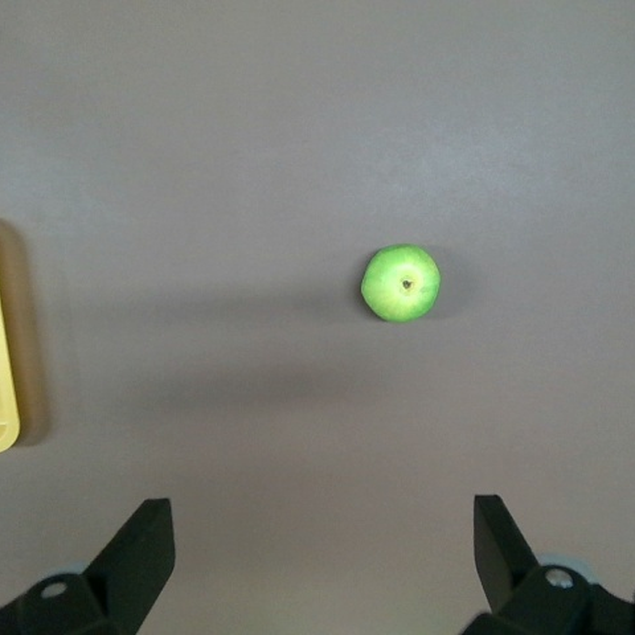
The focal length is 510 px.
Query: How wide is the apple seen at (400, 285), for grasping purposes?
1) 0.144 m
2) 0.077 m
Result: 2
Query: What's the distance from my viewpoint to the apple seen at (400, 285)?
1) 0.860 m
2) 0.498 m
Result: 2
